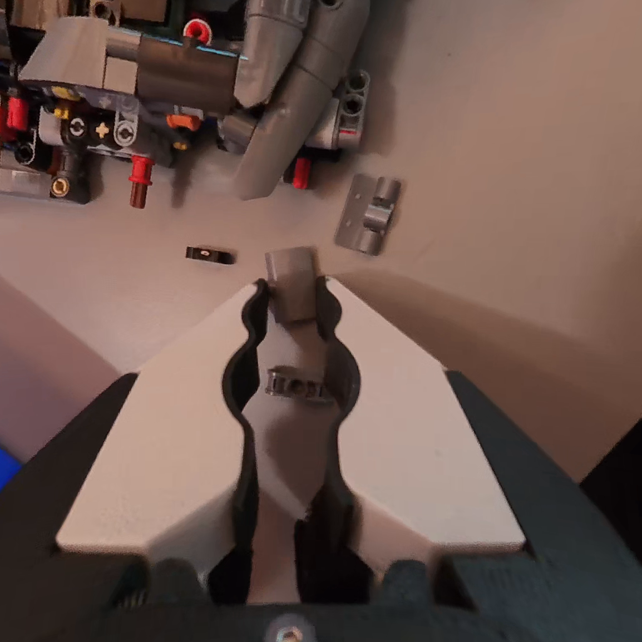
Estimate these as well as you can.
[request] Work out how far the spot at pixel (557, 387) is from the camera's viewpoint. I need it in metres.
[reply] 0.148 m.
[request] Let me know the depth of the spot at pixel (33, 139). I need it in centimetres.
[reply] 14.2 cm.
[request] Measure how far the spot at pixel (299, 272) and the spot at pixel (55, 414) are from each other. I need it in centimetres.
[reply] 11.1 cm.
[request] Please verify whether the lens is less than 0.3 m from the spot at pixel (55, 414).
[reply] Yep.
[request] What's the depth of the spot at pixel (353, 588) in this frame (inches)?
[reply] 6.2 in.
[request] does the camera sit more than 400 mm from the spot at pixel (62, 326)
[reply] Nope.
